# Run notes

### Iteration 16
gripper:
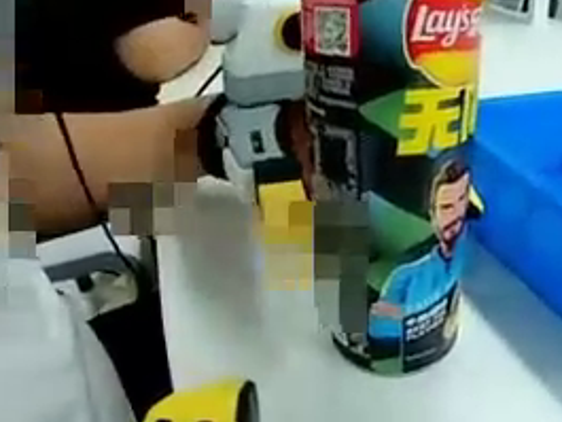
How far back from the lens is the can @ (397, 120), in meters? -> 0.133

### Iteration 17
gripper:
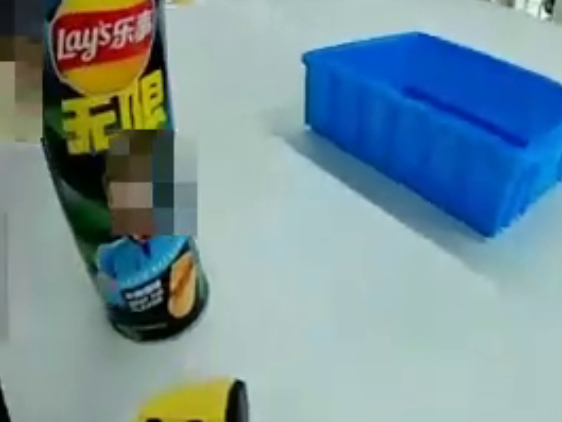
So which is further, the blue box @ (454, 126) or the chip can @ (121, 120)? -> blue box
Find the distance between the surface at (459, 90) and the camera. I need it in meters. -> 0.426
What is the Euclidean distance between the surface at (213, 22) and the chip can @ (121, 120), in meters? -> 0.695
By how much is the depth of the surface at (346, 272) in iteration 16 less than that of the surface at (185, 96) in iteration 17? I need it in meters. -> 0.325
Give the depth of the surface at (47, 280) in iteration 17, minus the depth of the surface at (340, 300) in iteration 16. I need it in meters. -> 0.087
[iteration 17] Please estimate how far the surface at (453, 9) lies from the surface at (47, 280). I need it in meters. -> 0.999
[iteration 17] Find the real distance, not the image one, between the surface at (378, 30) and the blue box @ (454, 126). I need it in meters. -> 0.516
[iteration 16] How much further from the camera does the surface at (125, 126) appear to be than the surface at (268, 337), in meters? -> 0.114
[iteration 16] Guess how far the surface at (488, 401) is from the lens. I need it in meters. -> 0.177
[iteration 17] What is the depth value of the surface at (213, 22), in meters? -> 0.784
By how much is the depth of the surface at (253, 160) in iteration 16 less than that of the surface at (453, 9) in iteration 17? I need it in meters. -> 0.706
